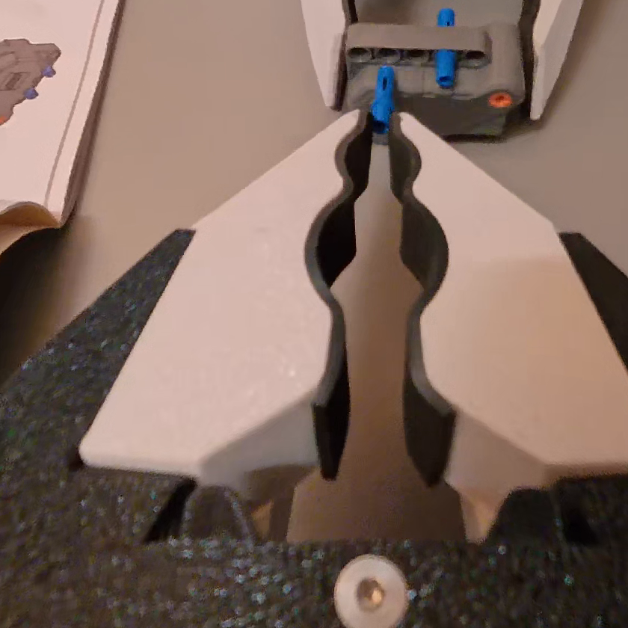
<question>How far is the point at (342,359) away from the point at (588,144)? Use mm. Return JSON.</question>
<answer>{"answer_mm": 141}</answer>
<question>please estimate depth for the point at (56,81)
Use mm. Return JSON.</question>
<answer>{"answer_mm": 205}</answer>
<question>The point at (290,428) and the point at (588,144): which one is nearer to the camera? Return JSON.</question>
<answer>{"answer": "point at (290,428)"}</answer>
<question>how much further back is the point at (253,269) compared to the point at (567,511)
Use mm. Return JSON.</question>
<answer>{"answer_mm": 28}</answer>
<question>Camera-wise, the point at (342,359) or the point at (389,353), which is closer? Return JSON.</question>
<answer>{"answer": "point at (342,359)"}</answer>
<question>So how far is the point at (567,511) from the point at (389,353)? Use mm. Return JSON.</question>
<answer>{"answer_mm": 108}</answer>
